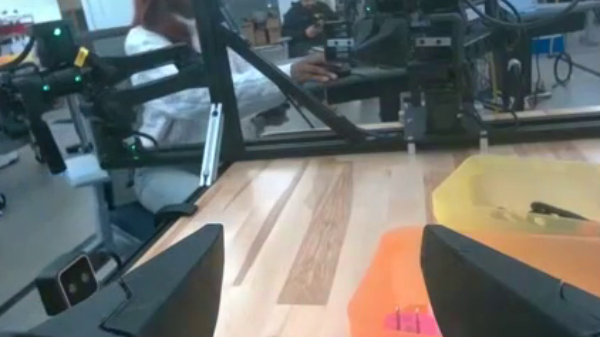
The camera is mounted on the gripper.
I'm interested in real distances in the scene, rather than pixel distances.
Estimate the distance that separates pixel <410, 12> and pixel <474, 260>.
562 mm
Which is the more faraway one, pixel <410, 12> or pixel <245, 334>?
pixel <410, 12>
Please tell me the depth of pixel <253, 246> as seen from the camera.
522 mm
Let me know the depth of pixel <454, 130>.
743 mm
From the camera, how far is pixel <185, 204>?
651 mm
how far pixel <253, 246> from pixel <245, 334>
150 mm
